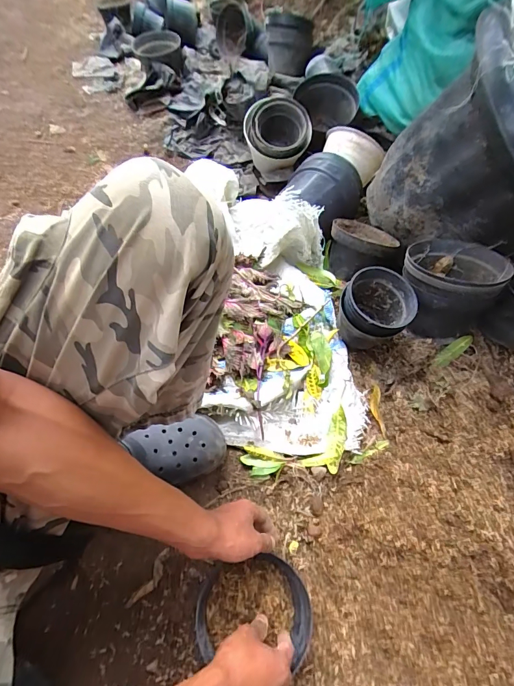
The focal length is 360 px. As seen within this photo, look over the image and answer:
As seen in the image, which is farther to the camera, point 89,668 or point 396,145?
point 396,145

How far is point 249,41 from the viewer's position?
114.7 cm

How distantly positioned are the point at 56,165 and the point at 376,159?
2.814 feet

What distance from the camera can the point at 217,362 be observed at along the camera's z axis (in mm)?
666

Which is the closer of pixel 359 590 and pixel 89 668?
pixel 89 668

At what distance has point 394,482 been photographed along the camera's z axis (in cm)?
61.6

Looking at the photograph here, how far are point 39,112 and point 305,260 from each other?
1.03 metres

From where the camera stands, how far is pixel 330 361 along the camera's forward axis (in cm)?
68.4

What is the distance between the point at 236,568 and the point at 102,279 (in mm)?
444

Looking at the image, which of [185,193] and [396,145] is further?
[396,145]

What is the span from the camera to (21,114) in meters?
1.13

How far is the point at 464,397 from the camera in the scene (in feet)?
2.30

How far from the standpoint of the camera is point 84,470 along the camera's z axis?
303 mm

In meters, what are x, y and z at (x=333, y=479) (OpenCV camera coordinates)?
(0.133, 0.235, 0.626)

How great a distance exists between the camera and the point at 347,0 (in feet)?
4.41

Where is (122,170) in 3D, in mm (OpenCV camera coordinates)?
(-97, -125, 263)

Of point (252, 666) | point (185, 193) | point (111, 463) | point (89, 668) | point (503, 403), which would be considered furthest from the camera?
point (503, 403)

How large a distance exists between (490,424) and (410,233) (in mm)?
425

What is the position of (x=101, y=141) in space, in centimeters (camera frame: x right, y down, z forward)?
(-45.7, -59.1, 106.7)

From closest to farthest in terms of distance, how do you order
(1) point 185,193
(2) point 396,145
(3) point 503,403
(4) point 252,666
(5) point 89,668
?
(1) point 185,193 < (4) point 252,666 < (5) point 89,668 < (3) point 503,403 < (2) point 396,145

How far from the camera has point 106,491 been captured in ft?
1.04

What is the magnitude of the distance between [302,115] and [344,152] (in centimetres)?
14.5

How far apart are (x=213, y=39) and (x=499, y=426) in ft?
4.96
